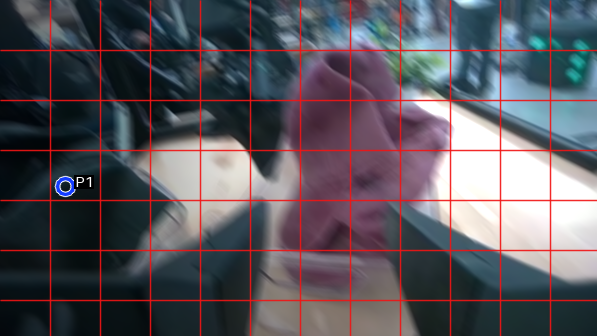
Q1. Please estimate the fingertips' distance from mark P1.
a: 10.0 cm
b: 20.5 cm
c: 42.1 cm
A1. b

